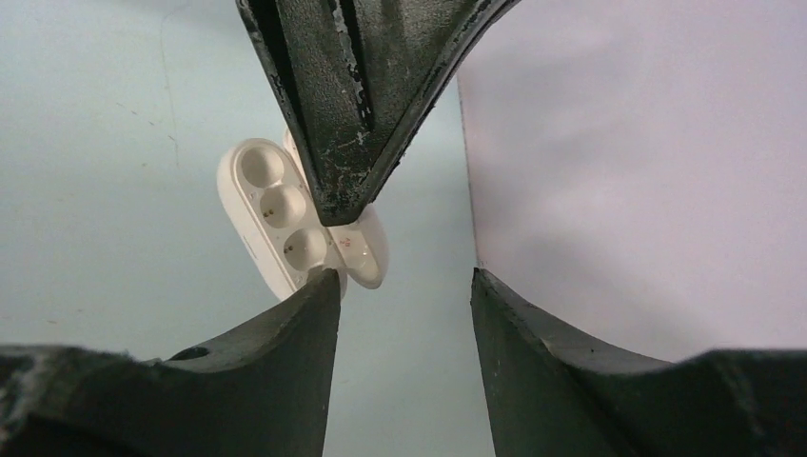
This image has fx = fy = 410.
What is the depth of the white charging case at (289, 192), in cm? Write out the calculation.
True size ≈ 5.6 cm
Edges: (259, 139), (345, 290)
Size in pixels = √((345 − 259)² + (290 − 139)²) = 174 px
Distance from the camera = focal length × true size / size in pixels = 410 × 5.6 / 174 = 13.2 cm
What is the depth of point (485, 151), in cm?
61.7
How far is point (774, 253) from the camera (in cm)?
36.7
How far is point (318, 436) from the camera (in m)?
0.107
